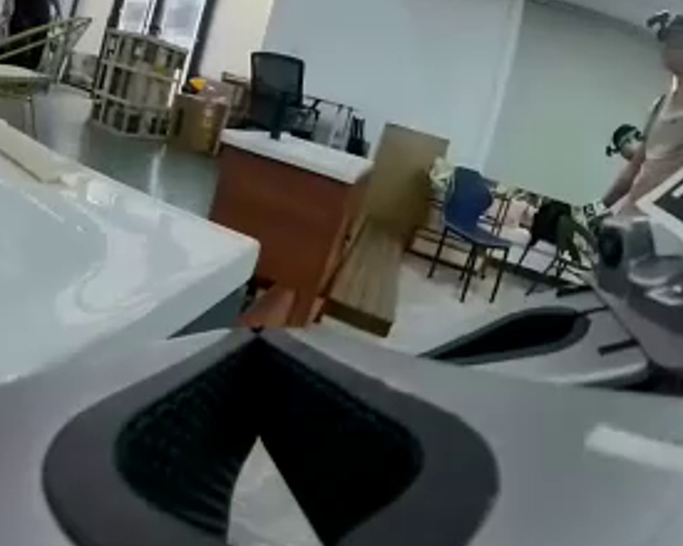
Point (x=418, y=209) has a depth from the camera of 345.4 cm.
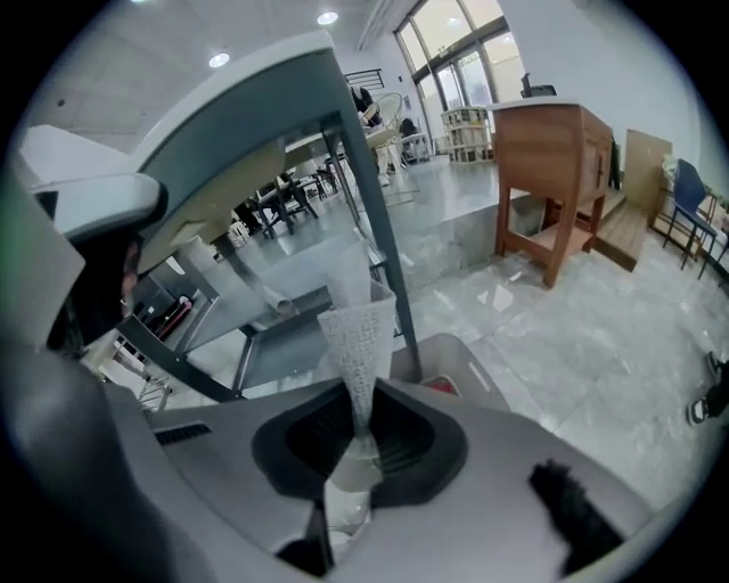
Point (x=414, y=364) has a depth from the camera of 44.2 cm.
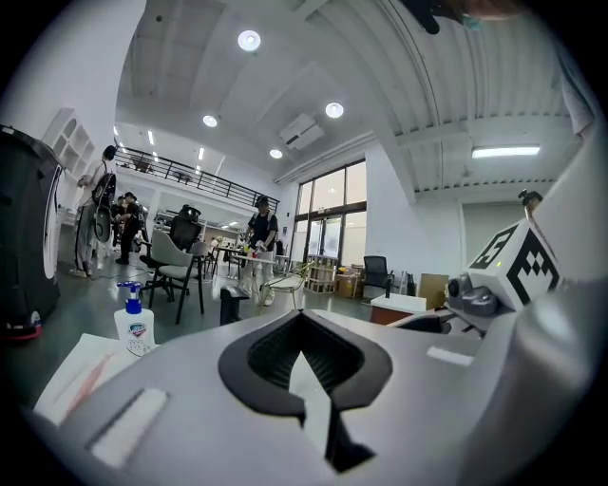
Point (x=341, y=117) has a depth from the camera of 381.0 cm.
